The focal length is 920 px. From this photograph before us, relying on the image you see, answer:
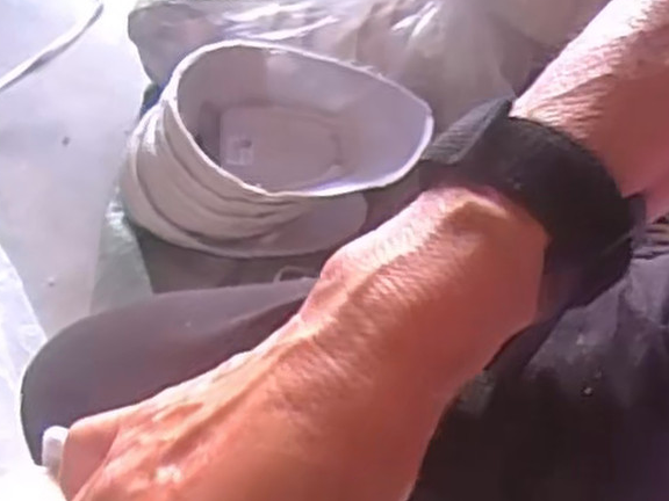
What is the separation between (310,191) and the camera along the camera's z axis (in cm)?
76.5

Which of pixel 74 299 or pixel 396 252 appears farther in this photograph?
pixel 74 299

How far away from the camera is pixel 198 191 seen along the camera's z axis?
77.7 cm

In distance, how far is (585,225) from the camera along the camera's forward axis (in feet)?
0.77

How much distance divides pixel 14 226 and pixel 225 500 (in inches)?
29.33

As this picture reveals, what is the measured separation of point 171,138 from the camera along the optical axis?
0.78m

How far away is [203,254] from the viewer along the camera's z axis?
827 mm

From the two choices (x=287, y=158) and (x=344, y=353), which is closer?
(x=344, y=353)

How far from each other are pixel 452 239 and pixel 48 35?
39.14 inches

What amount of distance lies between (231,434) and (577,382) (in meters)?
0.14

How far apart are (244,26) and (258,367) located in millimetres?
677

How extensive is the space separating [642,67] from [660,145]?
0.81 inches

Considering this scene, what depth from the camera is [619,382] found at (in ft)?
1.04

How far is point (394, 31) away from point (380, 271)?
650 mm

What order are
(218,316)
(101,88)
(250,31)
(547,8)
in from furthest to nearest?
(101,88)
(250,31)
(547,8)
(218,316)

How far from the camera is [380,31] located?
85.4cm

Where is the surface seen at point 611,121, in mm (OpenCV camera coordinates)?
(69, -32, 230)

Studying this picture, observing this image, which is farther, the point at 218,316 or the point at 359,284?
the point at 218,316

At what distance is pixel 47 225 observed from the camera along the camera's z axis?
89.7cm

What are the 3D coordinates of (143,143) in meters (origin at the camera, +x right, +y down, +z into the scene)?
(-0.170, -0.096, 0.820)

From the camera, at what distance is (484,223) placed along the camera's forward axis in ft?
0.74

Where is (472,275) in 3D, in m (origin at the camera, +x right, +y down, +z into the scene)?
(0.033, 0.006, 0.223)

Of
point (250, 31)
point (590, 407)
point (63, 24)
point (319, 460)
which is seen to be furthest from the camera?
point (63, 24)
